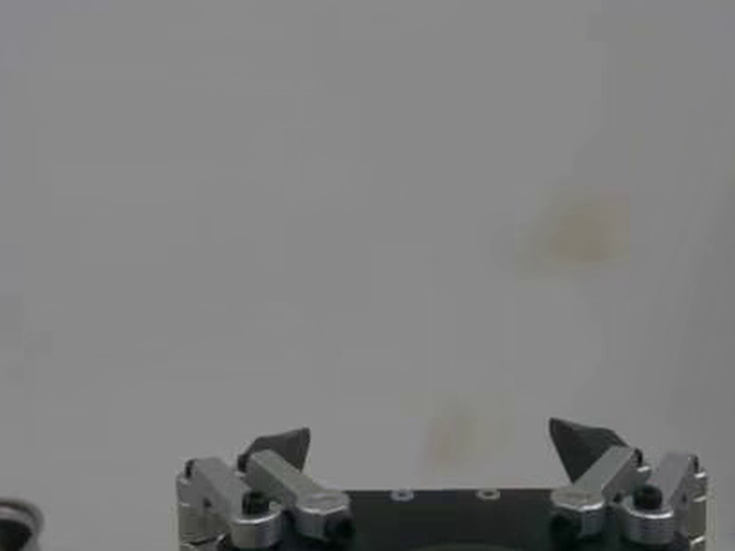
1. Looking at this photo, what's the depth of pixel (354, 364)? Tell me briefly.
In this image, the depth of pixel (354, 364) is roughly 58.7 centimeters.
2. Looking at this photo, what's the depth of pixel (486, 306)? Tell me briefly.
In this image, the depth of pixel (486, 306) is roughly 56.8 centimeters.
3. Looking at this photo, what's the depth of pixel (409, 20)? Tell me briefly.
In this image, the depth of pixel (409, 20) is roughly 55.7 centimeters.
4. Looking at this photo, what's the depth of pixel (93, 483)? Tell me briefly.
In this image, the depth of pixel (93, 483) is roughly 62.6 centimeters.
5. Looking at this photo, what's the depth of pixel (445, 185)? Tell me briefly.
In this image, the depth of pixel (445, 185) is roughly 56.5 centimeters.
